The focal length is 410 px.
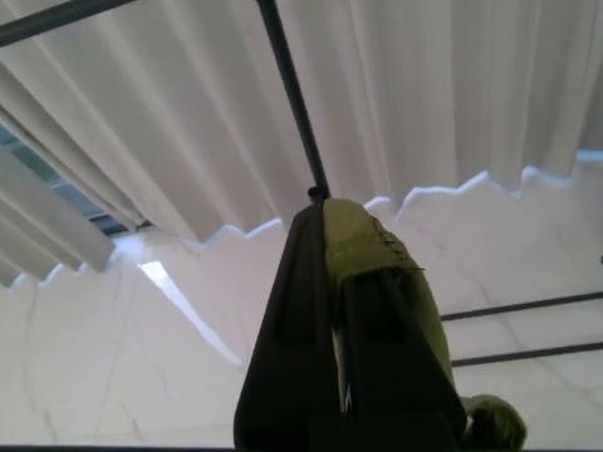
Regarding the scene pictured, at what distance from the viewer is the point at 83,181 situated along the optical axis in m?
1.553

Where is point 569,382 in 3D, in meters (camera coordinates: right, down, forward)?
(0.707, 0.412, 1.081)

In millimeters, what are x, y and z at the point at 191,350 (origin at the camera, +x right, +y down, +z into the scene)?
(-392, 449, 1447)

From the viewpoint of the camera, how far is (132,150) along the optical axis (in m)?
1.365

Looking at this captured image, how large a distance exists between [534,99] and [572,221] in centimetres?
43.3

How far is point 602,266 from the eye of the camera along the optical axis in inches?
48.93

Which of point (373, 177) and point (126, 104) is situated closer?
point (126, 104)

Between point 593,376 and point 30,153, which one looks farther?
point 30,153

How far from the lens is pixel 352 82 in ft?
3.969

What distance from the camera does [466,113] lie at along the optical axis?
1302mm

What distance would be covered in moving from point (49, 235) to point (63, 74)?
0.762 metres

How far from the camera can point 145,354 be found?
148.7 centimetres

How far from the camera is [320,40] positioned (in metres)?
1.113

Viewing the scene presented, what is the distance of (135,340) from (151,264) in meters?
0.345

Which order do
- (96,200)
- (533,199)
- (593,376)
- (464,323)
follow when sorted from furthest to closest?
1. (96,200)
2. (533,199)
3. (464,323)
4. (593,376)

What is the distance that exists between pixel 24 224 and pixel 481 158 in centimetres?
178.0

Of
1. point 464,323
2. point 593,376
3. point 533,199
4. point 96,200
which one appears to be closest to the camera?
point 593,376

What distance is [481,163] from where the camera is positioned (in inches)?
58.60

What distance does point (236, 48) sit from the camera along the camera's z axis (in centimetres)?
113.1

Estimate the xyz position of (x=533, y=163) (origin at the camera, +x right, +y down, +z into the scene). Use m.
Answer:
(0.818, -0.219, 1.452)

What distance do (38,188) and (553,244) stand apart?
1.851 metres

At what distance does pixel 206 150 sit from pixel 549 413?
1258 mm

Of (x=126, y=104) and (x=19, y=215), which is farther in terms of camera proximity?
(x=19, y=215)
